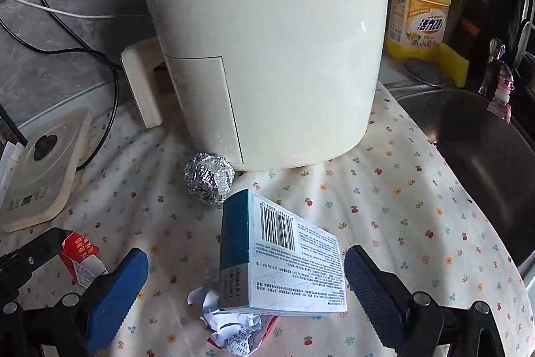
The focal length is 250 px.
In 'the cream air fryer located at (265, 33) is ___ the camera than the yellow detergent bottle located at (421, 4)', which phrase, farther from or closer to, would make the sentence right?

closer to

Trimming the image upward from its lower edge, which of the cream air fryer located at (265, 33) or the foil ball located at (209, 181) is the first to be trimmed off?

the foil ball

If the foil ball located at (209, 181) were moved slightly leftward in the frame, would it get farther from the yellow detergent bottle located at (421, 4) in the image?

yes

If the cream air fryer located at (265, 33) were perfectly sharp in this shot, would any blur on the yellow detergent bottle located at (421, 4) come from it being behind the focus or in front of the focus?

behind the focus

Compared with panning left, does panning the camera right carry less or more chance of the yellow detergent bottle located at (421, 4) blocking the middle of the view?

more

